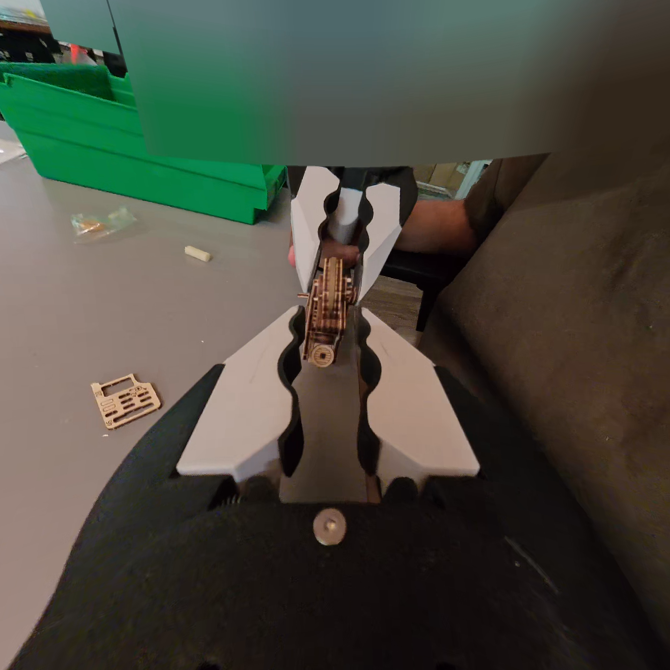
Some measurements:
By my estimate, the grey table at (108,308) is 22.8cm from the camera.
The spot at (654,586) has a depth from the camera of 9.5cm.
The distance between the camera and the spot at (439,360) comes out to 23.9cm.
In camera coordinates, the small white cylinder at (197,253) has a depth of 29.7cm.
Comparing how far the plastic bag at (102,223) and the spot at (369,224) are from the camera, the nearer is the spot at (369,224).
